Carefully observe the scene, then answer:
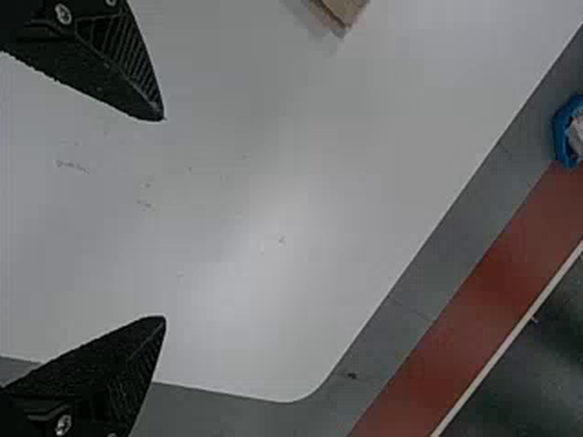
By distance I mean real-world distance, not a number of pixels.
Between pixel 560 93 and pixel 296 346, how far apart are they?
188.6 cm

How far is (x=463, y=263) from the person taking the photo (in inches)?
74.14

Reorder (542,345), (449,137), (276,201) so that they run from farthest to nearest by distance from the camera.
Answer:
(542,345) > (449,137) > (276,201)

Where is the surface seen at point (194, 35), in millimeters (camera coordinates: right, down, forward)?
(-58, -110, 242)

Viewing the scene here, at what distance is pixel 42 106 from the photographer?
0.23 m

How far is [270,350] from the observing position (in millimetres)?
381

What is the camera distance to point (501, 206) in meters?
1.83

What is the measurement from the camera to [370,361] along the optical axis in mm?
1875

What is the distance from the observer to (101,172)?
9.94 inches

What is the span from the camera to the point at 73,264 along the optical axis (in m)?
0.27

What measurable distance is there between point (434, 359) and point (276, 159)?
2161mm

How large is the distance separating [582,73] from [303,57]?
78.70 inches

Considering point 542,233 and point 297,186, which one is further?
point 542,233

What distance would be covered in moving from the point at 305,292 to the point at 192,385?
129 mm

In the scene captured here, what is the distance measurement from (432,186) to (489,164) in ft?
4.88

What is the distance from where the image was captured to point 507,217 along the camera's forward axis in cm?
189.2

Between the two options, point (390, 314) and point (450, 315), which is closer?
point (390, 314)

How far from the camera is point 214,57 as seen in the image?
0.823 ft

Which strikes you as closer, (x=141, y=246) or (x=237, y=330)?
(x=141, y=246)

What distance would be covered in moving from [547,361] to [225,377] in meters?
3.41

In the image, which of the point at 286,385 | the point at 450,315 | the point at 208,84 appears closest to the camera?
the point at 208,84

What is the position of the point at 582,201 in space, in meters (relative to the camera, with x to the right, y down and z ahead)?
(1.682, -0.100, 2.154)

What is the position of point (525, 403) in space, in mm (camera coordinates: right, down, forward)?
(1898, 1502, 3055)
